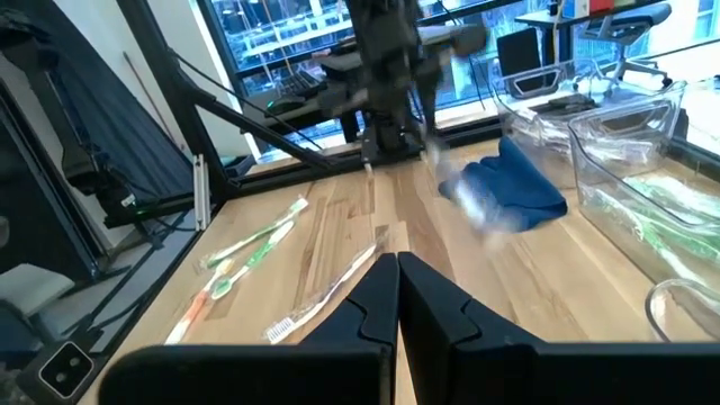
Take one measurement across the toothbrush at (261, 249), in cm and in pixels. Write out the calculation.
Actual span ≈ 17.0 cm
Edge pixels: (211, 298), (292, 221)
Apparent span = √((292 - 211)² + (298 - 221)²) = 112 px
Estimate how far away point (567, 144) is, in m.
0.53
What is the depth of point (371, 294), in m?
0.07
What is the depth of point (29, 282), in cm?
75.6
